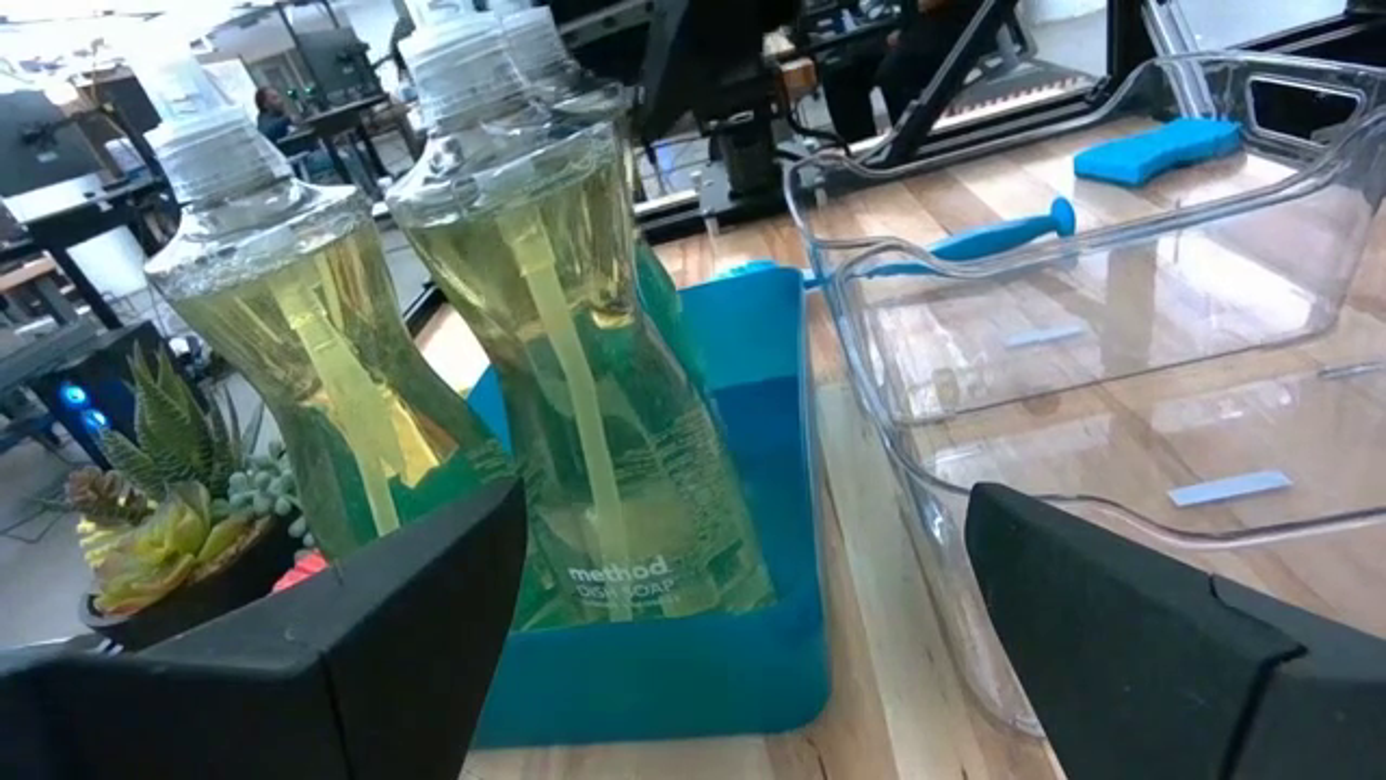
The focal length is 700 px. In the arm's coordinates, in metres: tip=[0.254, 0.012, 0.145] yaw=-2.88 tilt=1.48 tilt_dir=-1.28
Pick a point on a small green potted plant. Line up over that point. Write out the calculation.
Small green potted plant: at (189, 508)
Spot straight below the gripper: below the image
Error right in the image ≈ -0.283 m
Error up in the image ≈ 0.190 m
Image right, in the arm's axes = (cos(yaw), sin(yaw)) = (cos(-2.88), sin(-2.88)) = (-0.966, -0.259)
Image up, in the arm's axes = (-sin(yaw), cos(yaw)) = (0.259, -0.966)
Move = error right × image right + error up × image up = -0.283 × (-0.966, -0.259) + 0.190 × (0.259, -0.966) = (0.323, -0.110) m
Goal = tip + move = (0.254, 0.012) + (0.323, -0.110) = (0.577, -0.098) m
Distance to move = √(0.323² + (-0.110)²) = 0.341 m
Already lined up (within 0.02 m)? 0.341 ≥ 0.02, so no
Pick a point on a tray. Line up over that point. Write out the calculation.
Tray: at (704, 674)
Spot straight below the gripper: below the image
Error right in the image ≈ -0.041 m
Error up in the image ≈ 0.078 m
Image right, in the arm's axes = (cos(yaw), sin(yaw)) = (cos(-2.88), sin(-2.88)) = (-0.966, -0.259)
Image up, in the arm's axes = (-sin(yaw), cos(yaw)) = (0.259, -0.966)
Move = error right × image right + error up × image up = -0.041 × (-0.966, -0.259) + 0.078 × (0.259, -0.966) = (0.060, -0.065) m
Goal = tip + move = (0.254, 0.012) + (0.060, -0.065) = (0.314, -0.053) m
Distance to move = √(0.060² + (-0.065)²) = 0.088 m
Already lined up (within 0.02 m)? 0.088 ≥ 0.02, so no
